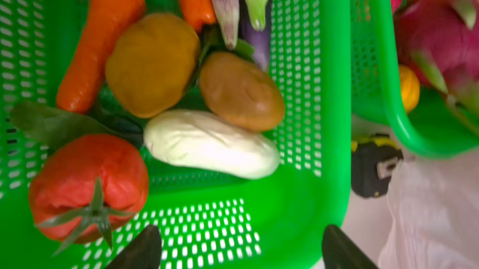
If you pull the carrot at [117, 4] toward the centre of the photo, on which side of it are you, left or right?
right
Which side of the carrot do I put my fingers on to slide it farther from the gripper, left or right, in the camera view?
right
